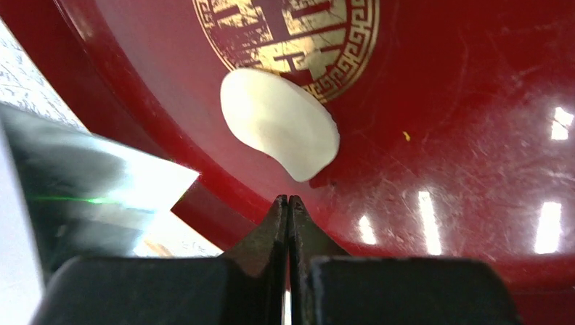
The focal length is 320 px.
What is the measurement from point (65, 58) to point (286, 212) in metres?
0.157

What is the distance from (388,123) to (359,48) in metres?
0.027

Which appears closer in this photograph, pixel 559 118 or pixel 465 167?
pixel 559 118

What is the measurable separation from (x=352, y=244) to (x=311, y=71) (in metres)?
0.098

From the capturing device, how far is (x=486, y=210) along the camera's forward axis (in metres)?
0.107

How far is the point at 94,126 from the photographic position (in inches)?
7.51

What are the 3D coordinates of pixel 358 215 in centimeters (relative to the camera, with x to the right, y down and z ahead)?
(3.3, 2.5, 14.7)

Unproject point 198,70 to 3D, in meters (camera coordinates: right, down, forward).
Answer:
(-0.040, -0.041, 0.140)

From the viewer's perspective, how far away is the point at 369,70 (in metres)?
0.097

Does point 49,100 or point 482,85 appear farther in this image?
point 49,100

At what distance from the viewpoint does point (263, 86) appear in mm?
120

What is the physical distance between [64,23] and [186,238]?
217 millimetres

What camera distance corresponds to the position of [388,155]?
0.114 meters

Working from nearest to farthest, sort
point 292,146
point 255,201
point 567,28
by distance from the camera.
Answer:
point 567,28
point 292,146
point 255,201

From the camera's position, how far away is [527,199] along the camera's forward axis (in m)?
0.096

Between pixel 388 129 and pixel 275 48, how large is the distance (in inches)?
1.91

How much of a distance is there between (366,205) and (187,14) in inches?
4.27

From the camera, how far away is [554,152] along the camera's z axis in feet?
0.275

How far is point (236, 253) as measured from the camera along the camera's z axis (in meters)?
0.080

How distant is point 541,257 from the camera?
0.351 feet

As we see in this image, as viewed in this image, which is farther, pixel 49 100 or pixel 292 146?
pixel 49 100

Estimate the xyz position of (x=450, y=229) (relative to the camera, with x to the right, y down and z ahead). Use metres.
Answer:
(0.064, 0.026, 0.122)

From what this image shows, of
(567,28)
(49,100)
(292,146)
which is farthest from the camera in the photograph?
(49,100)
